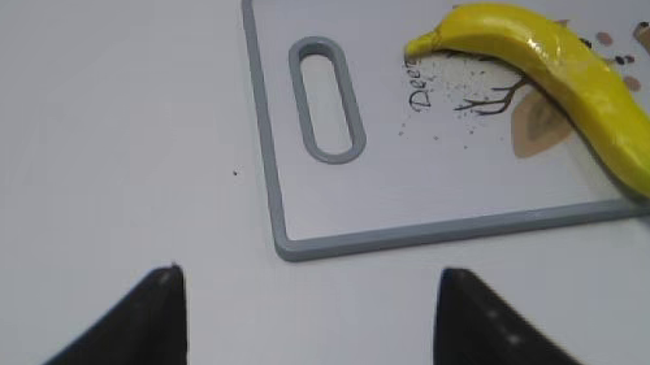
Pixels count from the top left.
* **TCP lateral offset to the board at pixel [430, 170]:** Right by 77 millimeters
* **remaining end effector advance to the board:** 262 millimeters
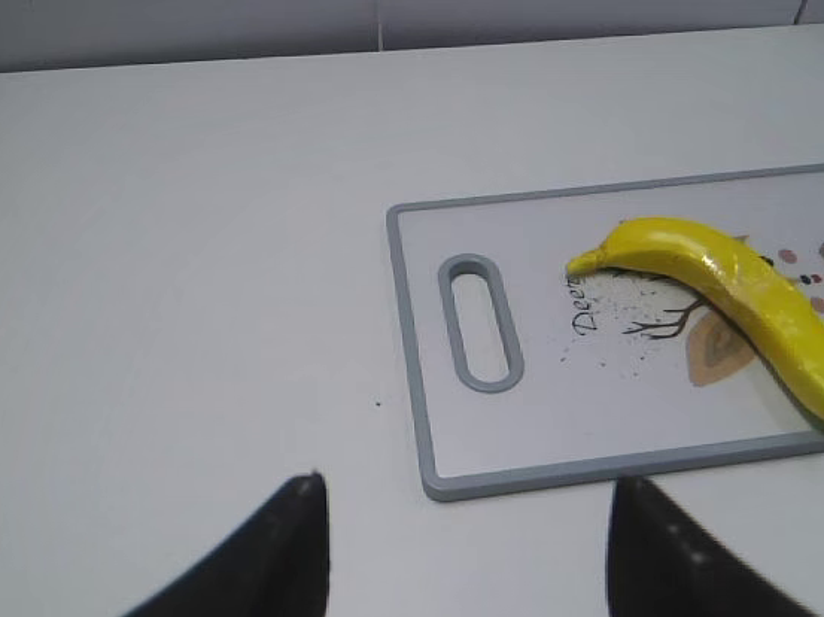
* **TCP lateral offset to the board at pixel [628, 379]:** Right by 93 millimeters
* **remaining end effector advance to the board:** 276 millimeters
